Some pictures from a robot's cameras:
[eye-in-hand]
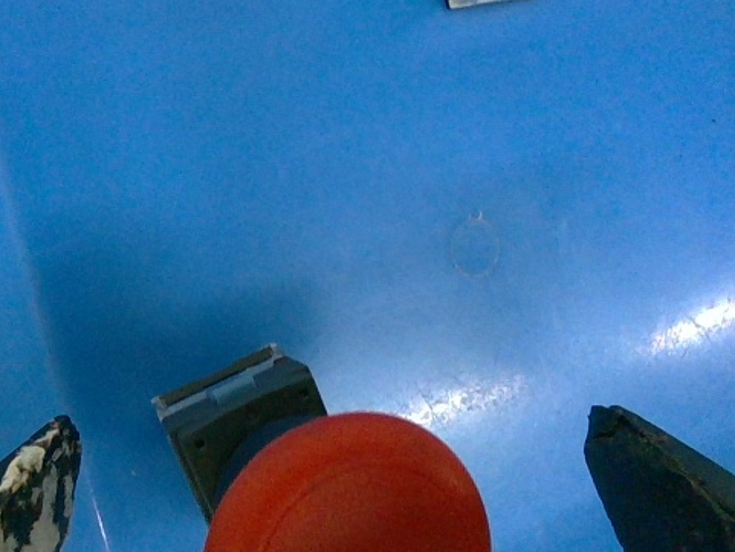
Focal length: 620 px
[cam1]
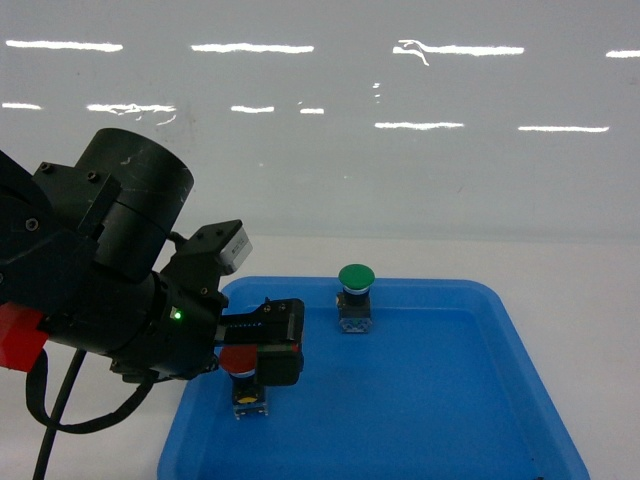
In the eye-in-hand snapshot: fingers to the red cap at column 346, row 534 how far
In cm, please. Around 2.5 centimetres, I'd say.
